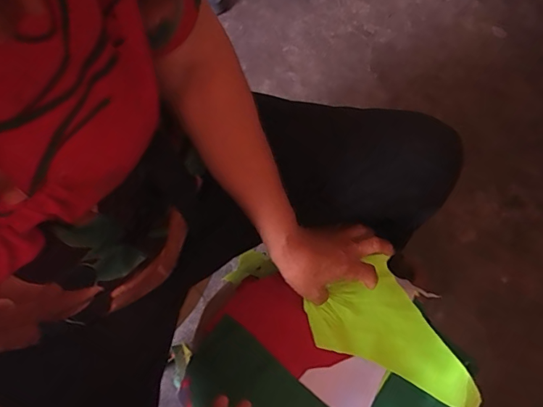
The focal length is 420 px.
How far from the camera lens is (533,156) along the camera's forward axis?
98.9cm

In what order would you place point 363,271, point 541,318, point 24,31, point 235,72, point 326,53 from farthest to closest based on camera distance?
point 326,53
point 541,318
point 363,271
point 235,72
point 24,31

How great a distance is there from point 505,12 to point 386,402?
3.504 ft

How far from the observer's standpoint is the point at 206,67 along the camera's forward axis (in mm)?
350

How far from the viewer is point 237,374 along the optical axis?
501 mm

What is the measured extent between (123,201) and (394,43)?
937mm

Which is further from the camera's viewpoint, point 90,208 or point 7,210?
point 90,208

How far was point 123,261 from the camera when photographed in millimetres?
347

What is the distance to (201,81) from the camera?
0.356 meters

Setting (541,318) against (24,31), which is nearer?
(24,31)

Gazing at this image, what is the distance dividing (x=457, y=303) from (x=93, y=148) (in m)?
0.806

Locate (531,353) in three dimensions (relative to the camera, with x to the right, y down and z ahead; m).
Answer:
(0.521, 0.300, 0.841)

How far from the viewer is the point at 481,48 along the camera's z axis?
1.054m

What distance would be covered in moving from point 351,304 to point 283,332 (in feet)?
0.304

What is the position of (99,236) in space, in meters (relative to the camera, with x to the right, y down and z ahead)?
(-0.136, 0.026, 0.336)

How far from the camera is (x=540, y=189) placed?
0.959 meters

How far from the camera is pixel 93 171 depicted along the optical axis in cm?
28.6

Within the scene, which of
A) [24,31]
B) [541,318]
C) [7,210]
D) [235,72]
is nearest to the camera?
[24,31]

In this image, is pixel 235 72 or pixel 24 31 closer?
pixel 24 31

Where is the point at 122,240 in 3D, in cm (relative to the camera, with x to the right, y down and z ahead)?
(-12.0, 3.0, 34.4)

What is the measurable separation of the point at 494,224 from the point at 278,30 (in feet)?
2.293

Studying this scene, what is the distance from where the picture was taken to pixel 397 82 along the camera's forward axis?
101.0cm

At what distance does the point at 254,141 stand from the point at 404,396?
0.350m
